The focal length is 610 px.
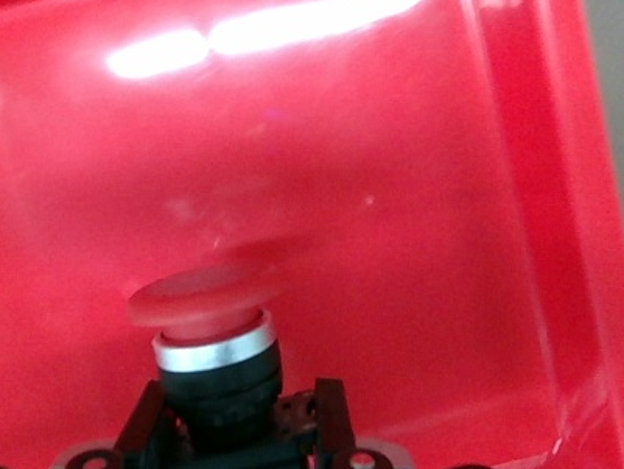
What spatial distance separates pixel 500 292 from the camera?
0.741ft

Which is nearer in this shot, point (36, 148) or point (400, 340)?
point (36, 148)

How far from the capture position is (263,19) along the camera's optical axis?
0.657 ft

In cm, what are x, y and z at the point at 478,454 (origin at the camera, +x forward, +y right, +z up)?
(24.0, 6.3, -8.3)

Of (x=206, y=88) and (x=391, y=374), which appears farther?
(x=391, y=374)

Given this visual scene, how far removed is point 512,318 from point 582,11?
0.109 metres

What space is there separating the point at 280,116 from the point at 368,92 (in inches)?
1.23

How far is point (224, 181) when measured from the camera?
212mm

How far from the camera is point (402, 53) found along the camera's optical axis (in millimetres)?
205

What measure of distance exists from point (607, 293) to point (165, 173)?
0.152 m

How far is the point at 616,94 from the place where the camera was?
0.700ft

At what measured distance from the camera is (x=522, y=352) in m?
0.232

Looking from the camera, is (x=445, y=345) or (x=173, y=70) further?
(x=445, y=345)

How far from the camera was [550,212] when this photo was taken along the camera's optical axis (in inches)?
8.06

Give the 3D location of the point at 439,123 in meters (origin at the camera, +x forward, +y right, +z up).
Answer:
(0.211, 0.045, 0.039)

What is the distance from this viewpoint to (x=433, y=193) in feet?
0.711

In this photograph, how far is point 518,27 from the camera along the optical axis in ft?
0.620

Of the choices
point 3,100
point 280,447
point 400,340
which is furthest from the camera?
point 400,340

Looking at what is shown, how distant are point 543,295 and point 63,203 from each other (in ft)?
0.575

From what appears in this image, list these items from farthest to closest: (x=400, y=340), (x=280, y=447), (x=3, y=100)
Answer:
1. (x=400, y=340)
2. (x=3, y=100)
3. (x=280, y=447)

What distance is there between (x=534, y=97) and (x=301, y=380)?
12.9cm

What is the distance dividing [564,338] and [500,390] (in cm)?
3.2

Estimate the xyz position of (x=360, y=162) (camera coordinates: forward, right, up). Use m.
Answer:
(0.213, 0.017, 0.026)
